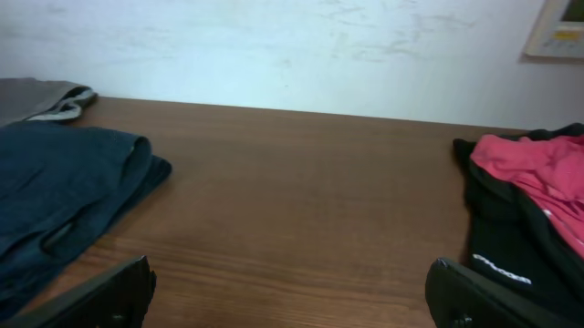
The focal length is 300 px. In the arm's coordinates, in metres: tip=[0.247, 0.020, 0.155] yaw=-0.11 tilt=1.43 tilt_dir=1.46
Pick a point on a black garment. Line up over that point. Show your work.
Black garment: at (516, 240)
Going straight down, the gripper lands: below the picture
Gap right in the picture ≈ 0.255 m
Gap up in the picture ≈ 0.169 m
Picture right, in the arm's axes = (cos(yaw), sin(yaw)) = (cos(-0.11), sin(-0.11)) = (0.994, -0.110)
Picture up, in the arm's axes = (-sin(yaw), cos(yaw)) = (0.110, 0.994)
Move = gap right · picture right + gap up · picture up = 0.255 · (0.994, -0.110) + 0.169 · (0.110, 0.994) = (0.272, 0.140) m
New position = tip + move = (0.247, 0.020) + (0.272, 0.140) = (0.519, 0.160) m
Distance to move = √(0.272² + 0.140²) = 0.306 m
Lined up before moving (within 0.02 m)? 0.306 ≥ 0.02, so no
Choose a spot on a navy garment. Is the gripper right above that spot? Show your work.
Navy garment: at (79, 172)
Going straight down, the gripper lands: below the picture
Gap right in the picture ≈ -0.258 m
Gap up in the picture ≈ 0.237 m
Picture right, in the arm's axes = (cos(yaw), sin(yaw)) = (cos(-0.11), sin(-0.11)) = (0.994, -0.110)
Picture up, in the arm's axes = (-sin(yaw), cos(yaw)) = (0.110, 0.994)
Move = gap right · picture right + gap up · picture up = -0.258 · (0.994, -0.110) + 0.237 · (0.110, 0.994) = (-0.230, 0.264) m
New position = tip + move = (0.247, 0.020) + (-0.230, 0.264) = (0.017, 0.284) m
Distance to move = √((-0.230)² + 0.264²) = 0.350 m
Lined up (within 0.02 m)? 0.350 ≥ 0.02, so no
